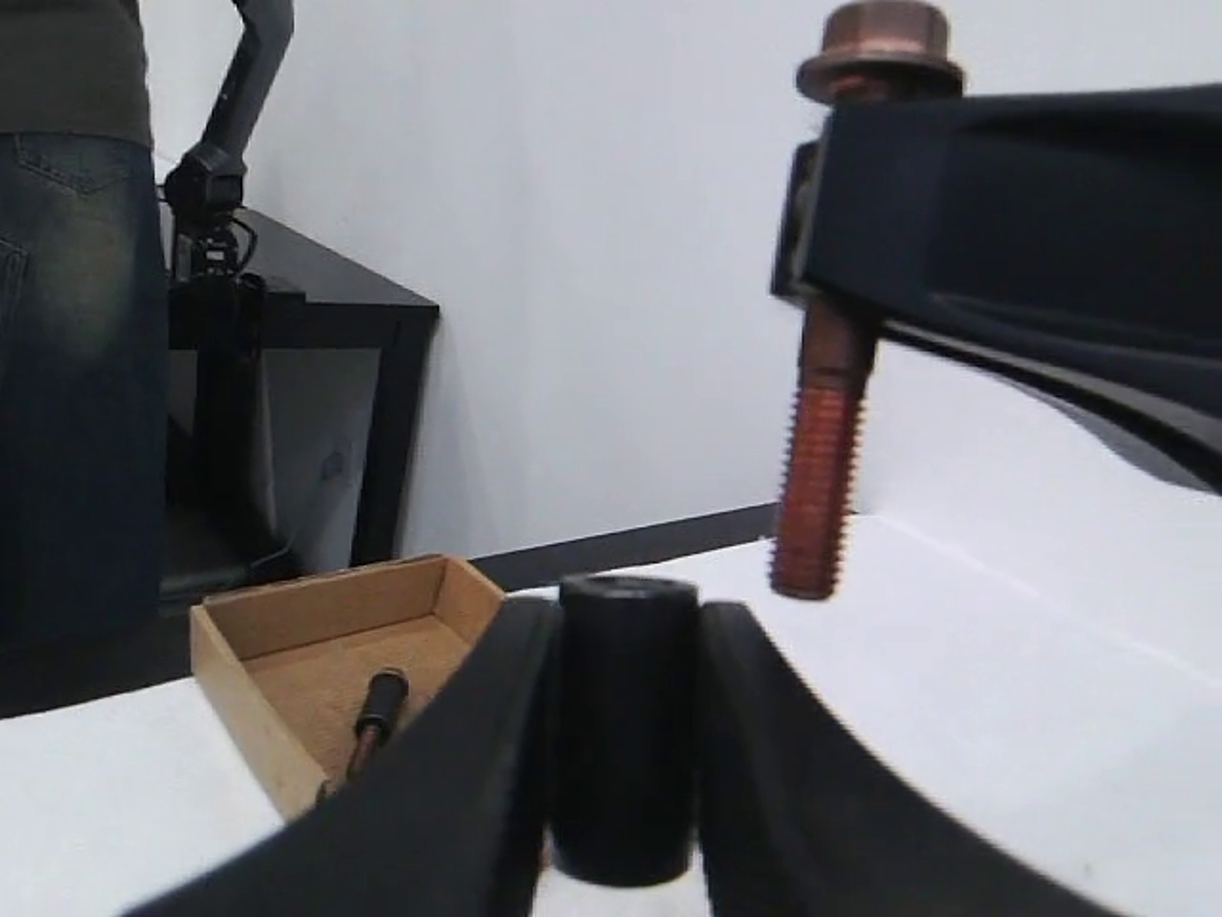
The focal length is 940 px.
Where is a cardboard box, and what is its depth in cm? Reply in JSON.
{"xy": [239, 692], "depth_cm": 43.9}
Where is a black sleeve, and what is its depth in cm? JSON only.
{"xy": [627, 746], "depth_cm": 10.9}
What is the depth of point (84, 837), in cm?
38.3
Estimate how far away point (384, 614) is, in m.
0.560
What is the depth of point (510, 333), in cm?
133.2
